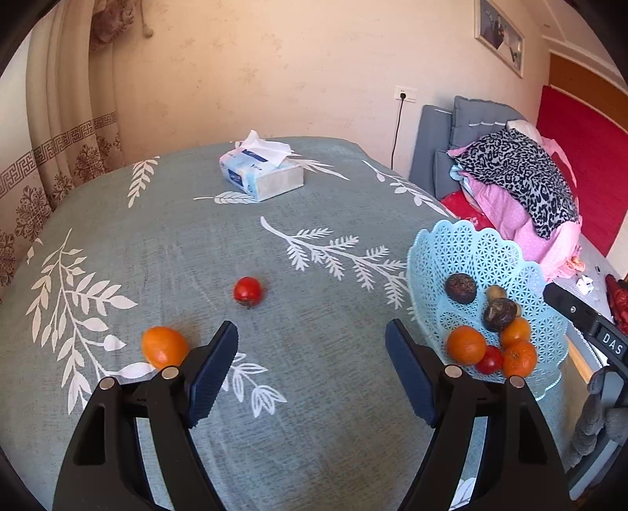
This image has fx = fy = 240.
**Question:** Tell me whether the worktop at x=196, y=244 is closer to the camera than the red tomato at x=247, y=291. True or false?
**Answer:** false

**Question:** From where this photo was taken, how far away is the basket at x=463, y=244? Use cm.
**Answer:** 25.2 cm, roughly.

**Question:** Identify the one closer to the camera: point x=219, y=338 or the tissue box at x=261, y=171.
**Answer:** Point x=219, y=338.

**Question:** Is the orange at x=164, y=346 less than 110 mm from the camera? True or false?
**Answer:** false

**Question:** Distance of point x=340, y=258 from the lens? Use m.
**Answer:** That's 0.275 m.

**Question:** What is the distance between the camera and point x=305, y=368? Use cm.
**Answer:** Somewhere near 17.9 cm.

